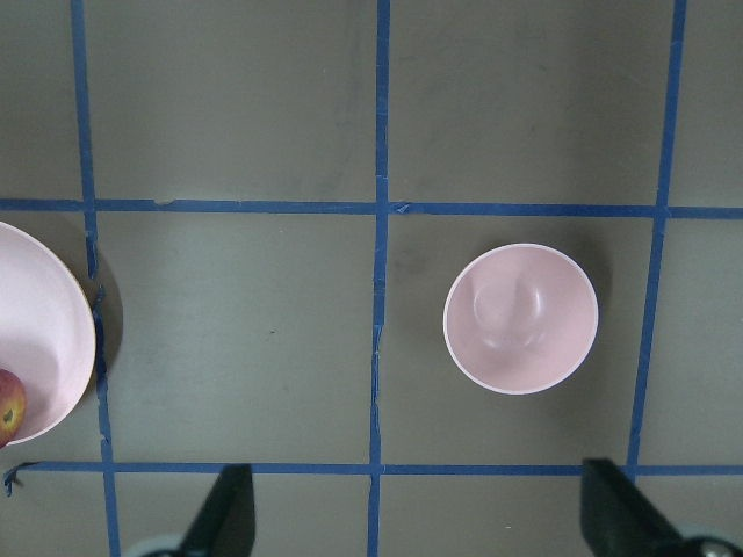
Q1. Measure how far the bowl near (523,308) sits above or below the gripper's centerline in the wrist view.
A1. Up by 2mm.

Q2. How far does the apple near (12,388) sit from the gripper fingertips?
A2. 418mm.

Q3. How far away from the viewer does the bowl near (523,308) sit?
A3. 465mm.

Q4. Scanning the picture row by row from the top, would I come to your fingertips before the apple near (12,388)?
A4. No.

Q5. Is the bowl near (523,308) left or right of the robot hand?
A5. Right.

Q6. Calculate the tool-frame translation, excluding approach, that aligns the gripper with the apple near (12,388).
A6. Left by 312mm, down by 60mm.

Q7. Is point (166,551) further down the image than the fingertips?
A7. Yes.

